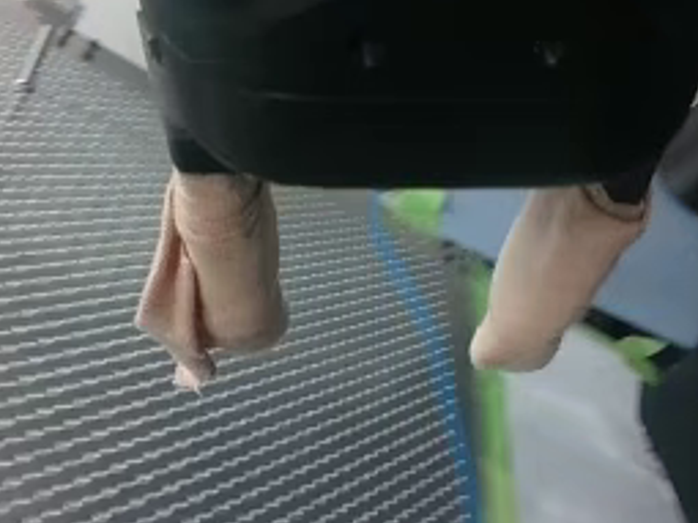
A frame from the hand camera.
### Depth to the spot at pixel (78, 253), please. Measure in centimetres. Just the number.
69.2

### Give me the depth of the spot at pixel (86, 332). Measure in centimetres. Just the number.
63.6

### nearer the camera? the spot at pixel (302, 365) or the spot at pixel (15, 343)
spot at pixel (15, 343)

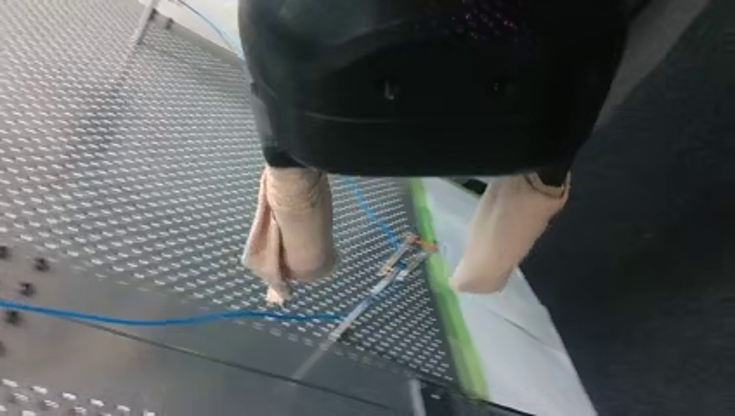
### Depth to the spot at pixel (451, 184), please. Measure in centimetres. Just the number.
124.0

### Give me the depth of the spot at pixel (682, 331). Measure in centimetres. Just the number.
84.0

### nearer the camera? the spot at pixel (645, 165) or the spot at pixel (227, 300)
spot at pixel (227, 300)

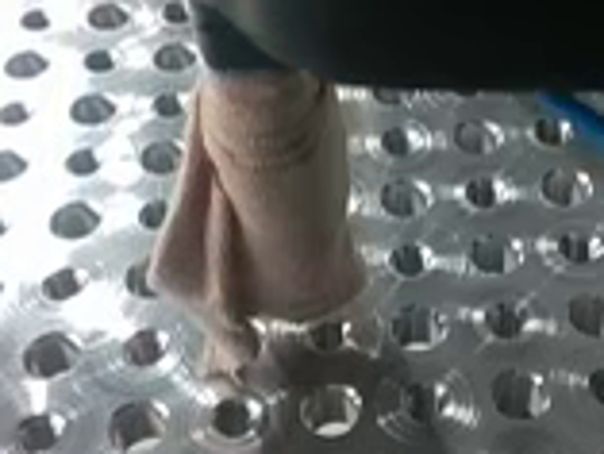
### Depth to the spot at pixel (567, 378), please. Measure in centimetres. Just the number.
17.5

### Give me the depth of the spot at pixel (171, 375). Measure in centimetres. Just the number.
18.4

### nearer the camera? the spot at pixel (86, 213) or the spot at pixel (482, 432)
spot at pixel (482, 432)

